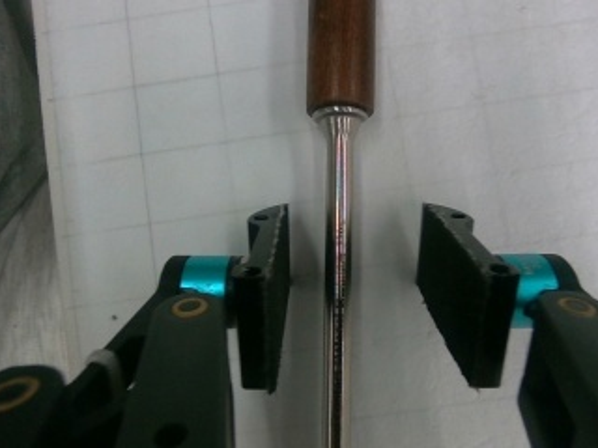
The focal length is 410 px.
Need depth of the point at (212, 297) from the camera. 7.0 cm.
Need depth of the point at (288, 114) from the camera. 11.3 cm.
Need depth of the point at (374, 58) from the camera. 11.3 cm.
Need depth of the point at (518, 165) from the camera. 10.8 cm.
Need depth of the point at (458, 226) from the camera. 7.9 cm.
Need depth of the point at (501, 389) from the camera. 10.3 cm.
